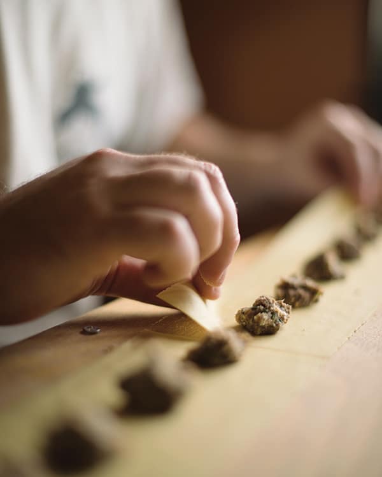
Question: What depth would a depth sensor at the camera report for the brown meat filling at (156, 385)?
Answer: That's 381 mm.

Question: What's the camera depth reading for the surface at (115, 216)?
Answer: I'd say 432 mm.

Question: What's the depth of the surface at (41, 370) in this frame?
Answer: 429 mm or so.

Question: How far is the surface at (41, 370) away from the surface at (115, 216)?
Answer: Close to 89 mm.

Question: I want to know how far the surface at (169, 376) is from the camera.
Answer: I'd estimate 388 mm.

Question: Range to the surface at (352, 407)?
Answer: The depth is 396 mm.

